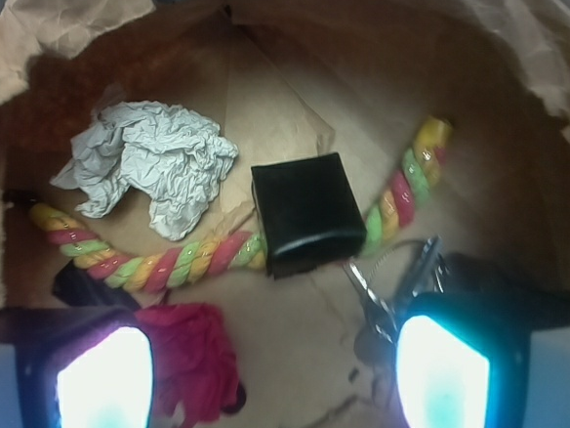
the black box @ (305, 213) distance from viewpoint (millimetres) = 132
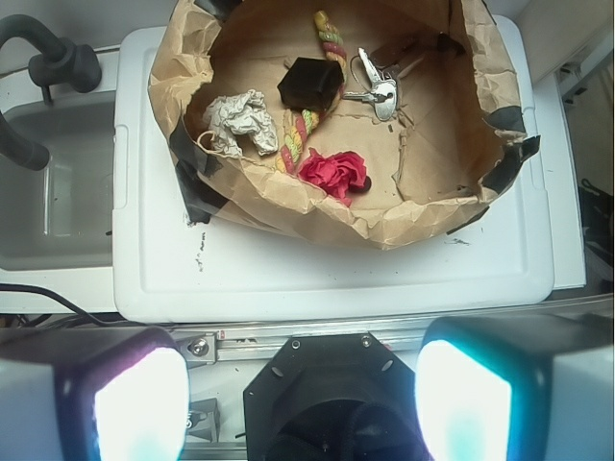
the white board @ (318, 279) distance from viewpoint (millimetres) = 285
